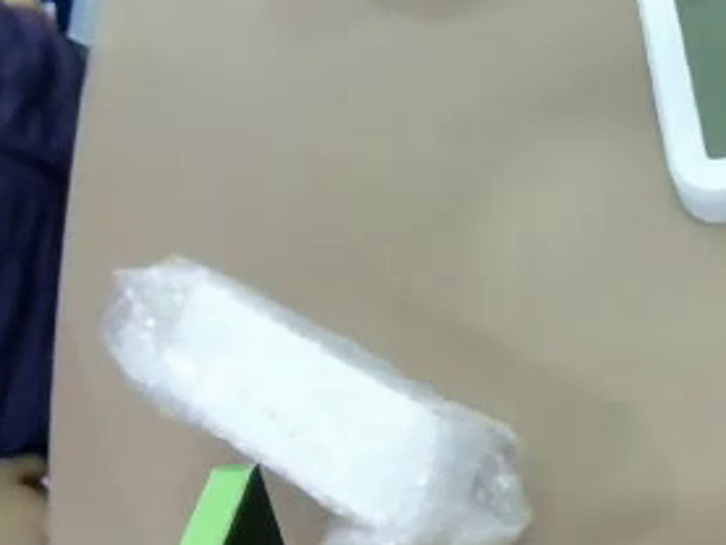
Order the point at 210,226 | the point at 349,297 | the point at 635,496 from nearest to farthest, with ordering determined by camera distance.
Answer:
the point at 635,496, the point at 349,297, the point at 210,226

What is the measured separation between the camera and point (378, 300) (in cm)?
44.8

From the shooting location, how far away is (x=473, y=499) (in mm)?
373

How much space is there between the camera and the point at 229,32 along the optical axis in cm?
52.4

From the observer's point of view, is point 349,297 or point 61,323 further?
point 61,323

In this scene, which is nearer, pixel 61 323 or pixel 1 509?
pixel 61 323

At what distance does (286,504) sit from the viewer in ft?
1.456

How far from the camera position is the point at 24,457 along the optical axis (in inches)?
26.18

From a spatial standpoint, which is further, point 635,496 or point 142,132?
point 142,132

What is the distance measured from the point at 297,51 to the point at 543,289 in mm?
191

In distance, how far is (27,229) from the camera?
633mm

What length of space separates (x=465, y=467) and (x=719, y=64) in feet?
0.632

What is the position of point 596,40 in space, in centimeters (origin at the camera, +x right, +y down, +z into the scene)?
(11.0, -11.1, 43.5)

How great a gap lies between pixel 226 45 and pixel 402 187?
0.475 feet

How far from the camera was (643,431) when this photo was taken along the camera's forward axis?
1.264 ft

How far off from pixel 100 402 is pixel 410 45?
0.249 metres

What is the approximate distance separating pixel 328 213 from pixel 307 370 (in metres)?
0.121

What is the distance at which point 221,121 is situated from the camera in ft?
1.675

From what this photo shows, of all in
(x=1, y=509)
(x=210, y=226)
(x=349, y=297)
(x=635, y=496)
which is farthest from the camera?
(x=1, y=509)

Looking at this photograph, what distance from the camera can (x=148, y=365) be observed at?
398 mm

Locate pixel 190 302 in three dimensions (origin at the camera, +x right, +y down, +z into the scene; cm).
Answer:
(-7.3, 1.3, 39.7)

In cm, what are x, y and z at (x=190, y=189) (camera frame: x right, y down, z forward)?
(-9.4, -4.3, 50.8)

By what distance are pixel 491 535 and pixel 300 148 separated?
0.713 ft
